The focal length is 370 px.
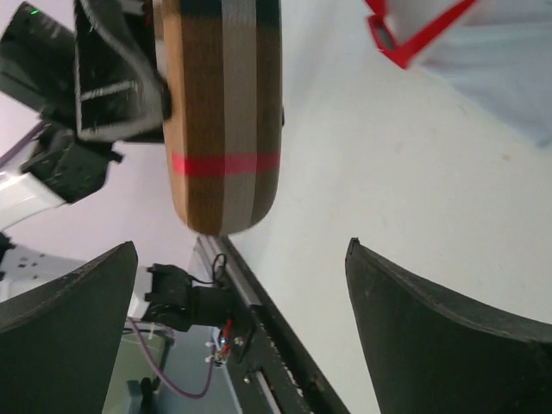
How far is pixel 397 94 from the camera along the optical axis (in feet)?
1.238

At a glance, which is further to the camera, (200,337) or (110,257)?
(200,337)

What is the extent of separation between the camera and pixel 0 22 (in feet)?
2.004

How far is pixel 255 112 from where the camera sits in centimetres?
17.2

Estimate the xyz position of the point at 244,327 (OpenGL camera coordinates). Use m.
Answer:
(-0.048, -0.178, -0.547)

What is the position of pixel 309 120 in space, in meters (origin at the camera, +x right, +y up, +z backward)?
(0.045, 0.121, -0.525)

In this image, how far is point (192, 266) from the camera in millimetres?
887

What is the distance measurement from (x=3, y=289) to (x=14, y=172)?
19.5 centimetres

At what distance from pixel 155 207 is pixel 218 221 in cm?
69.4

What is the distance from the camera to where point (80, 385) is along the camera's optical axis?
0.093 m

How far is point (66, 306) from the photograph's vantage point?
0.085 m

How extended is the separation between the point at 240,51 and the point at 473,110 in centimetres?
21.4

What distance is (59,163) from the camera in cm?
31.8

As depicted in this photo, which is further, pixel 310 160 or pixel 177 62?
pixel 310 160

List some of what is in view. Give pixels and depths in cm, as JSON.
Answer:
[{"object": "pale blue cloth", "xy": [531, 78], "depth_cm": 26.2}, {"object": "sunglasses", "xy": [385, 36], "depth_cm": 37.0}]

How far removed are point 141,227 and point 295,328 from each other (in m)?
0.519

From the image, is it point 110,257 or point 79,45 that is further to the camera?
point 79,45

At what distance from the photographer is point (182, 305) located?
1.778 feet
